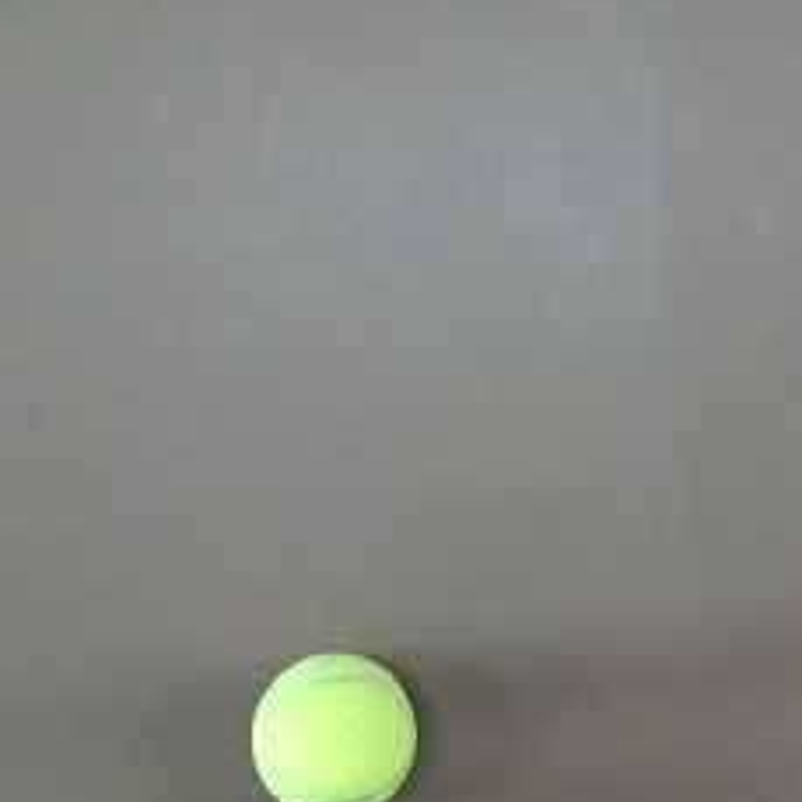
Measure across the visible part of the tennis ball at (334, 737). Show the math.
True size ≈ 6.2 cm
Edges: (253, 737), (415, 737)
Size in the image = 415 − 253 = 162 px
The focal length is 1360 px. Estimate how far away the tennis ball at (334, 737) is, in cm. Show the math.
Depth = focal length × true size ÷ size in the image = 1360 × 6.2 ÷ 162 = 52.0 cm
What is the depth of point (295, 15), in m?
0.56
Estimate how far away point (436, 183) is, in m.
0.56
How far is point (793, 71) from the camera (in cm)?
55.7
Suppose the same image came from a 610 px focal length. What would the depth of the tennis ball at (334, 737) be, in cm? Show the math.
Depth = focal length × true size ÷ size in the image = 610 × 6.2 ÷ 162 = 23.3 cm
